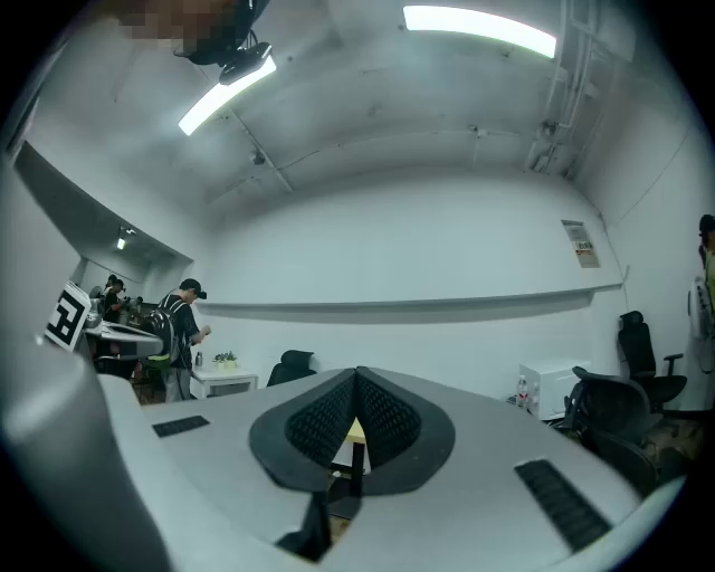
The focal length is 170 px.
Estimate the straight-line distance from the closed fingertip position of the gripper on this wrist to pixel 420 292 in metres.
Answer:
1.233

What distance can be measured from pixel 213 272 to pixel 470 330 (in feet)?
10.619

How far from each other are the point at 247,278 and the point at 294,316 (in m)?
0.789

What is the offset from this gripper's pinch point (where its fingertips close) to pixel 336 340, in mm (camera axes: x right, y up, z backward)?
(-153, -430, -1335)

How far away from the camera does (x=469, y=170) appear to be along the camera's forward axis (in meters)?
1.538

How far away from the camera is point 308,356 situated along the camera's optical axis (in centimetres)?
130.5

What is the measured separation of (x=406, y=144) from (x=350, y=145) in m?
0.623

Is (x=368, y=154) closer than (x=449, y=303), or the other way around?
(x=449, y=303)

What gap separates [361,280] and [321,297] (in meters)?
0.377

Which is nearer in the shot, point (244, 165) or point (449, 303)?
point (449, 303)

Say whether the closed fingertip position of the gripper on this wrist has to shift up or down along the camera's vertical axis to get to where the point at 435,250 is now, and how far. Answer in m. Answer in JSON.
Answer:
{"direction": "up", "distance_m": 0.344}

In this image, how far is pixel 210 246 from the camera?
7.965 feet

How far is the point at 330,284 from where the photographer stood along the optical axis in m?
1.466

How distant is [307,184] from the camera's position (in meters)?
2.097

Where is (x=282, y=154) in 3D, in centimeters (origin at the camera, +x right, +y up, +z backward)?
(-89.5, 161.0, -167.0)

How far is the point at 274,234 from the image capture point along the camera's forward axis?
6.394 ft

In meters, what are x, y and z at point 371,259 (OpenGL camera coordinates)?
(0.143, 0.224, -1.445)

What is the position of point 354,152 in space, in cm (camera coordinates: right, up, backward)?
(-0.3, 154.5, -165.7)

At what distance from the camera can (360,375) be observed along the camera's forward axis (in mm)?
101

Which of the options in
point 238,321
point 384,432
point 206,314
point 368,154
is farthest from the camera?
point 206,314

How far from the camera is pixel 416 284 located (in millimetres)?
1262

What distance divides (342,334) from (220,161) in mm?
2756

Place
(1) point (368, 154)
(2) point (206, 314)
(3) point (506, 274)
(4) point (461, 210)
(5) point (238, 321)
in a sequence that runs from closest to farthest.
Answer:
(3) point (506, 274)
(4) point (461, 210)
(1) point (368, 154)
(5) point (238, 321)
(2) point (206, 314)

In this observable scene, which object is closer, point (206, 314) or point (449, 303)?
point (449, 303)

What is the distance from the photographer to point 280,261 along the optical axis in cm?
173.3

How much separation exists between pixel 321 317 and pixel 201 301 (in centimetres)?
197.7

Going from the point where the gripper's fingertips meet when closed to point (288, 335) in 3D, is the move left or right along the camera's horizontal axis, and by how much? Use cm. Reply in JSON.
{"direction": "left", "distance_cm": 65.2}
